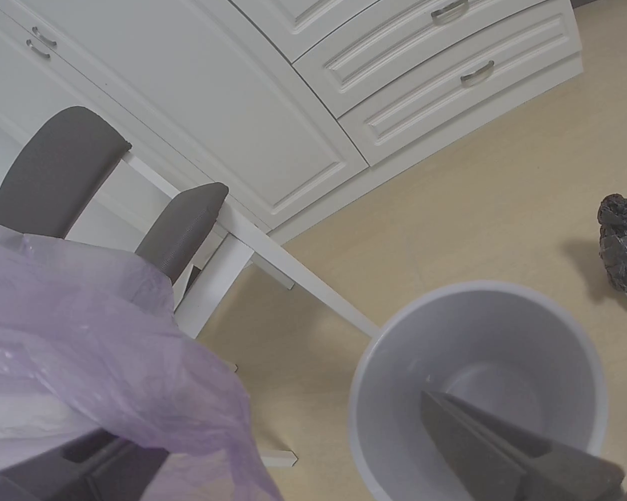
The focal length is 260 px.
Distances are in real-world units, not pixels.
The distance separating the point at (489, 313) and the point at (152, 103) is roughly 84.7 centimetres.
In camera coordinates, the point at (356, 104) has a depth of 62.6 centimetres.
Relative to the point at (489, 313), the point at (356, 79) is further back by 34.0 centimetres.
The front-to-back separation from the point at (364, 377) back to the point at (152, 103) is 33.2 centimetres.
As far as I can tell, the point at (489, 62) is 51.8 centimetres from the camera.
